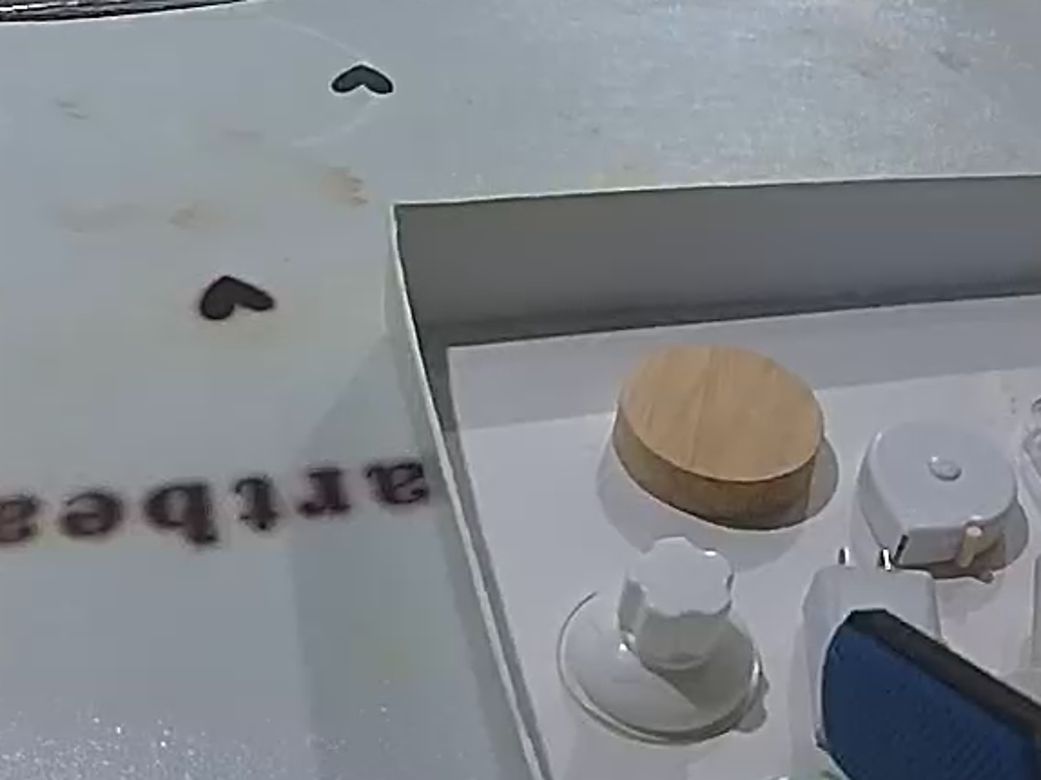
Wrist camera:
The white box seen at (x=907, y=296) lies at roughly 0.500 m from the camera.
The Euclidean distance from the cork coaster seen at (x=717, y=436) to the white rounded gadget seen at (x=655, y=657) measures 0.093 m.
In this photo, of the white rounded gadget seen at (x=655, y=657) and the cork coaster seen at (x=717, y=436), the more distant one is the cork coaster.
